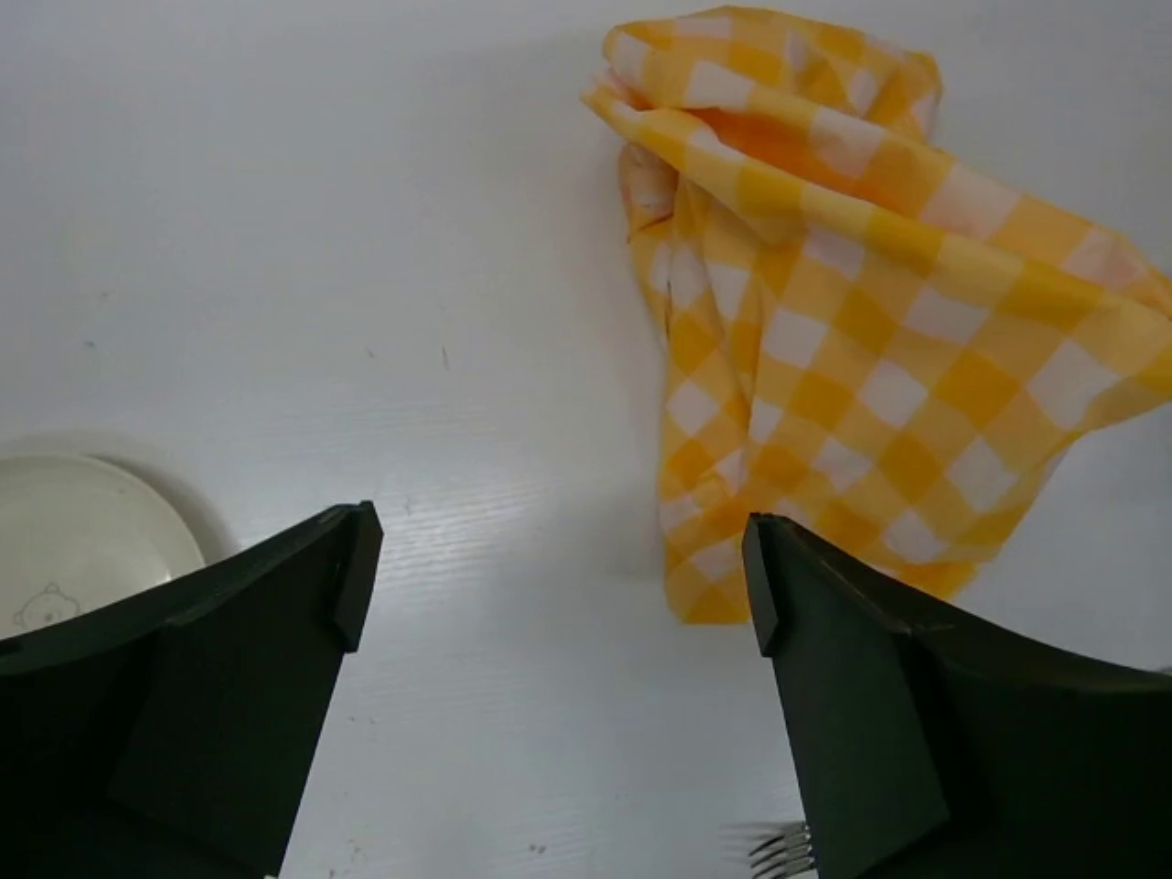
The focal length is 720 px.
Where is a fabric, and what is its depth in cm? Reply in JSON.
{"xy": [898, 334], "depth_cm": 28.5}
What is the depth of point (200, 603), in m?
0.093
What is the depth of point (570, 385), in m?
0.440
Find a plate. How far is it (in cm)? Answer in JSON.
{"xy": [92, 539], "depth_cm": 41.9}
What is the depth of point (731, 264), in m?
0.327
